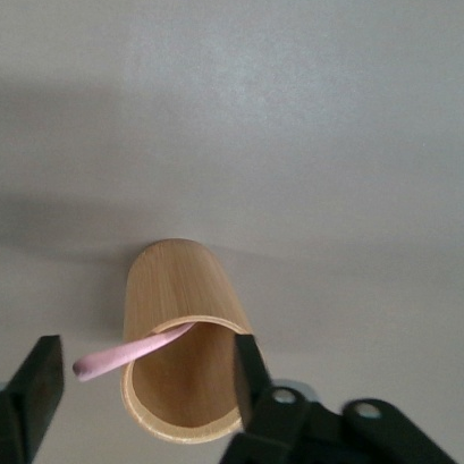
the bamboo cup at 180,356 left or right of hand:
Right.
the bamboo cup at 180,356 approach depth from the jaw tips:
14.7 centimeters.
